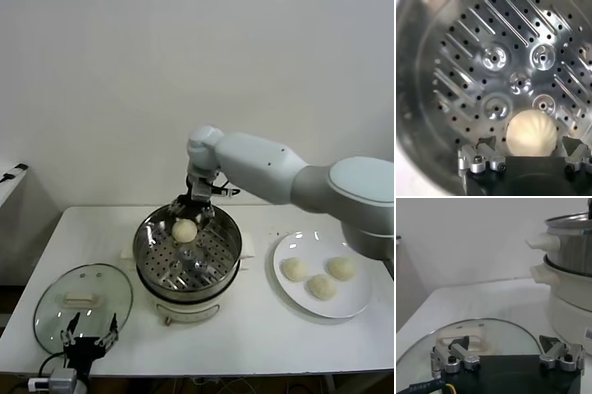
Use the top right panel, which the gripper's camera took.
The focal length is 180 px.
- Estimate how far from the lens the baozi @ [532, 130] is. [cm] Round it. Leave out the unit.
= 23
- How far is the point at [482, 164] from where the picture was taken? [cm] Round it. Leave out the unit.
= 14
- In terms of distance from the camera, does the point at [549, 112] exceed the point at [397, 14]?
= Yes.
